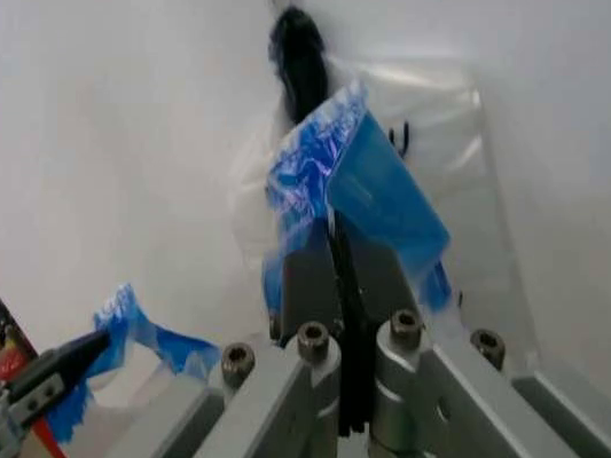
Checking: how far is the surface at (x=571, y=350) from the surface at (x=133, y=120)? roughly 59.2 centimeters
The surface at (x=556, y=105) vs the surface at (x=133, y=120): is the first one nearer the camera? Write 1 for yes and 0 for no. 1
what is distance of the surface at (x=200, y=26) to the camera roughly 42.8 centimeters
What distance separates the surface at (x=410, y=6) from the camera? roughly 36.3 centimeters
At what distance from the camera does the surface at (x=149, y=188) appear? roughly 53.6 centimeters
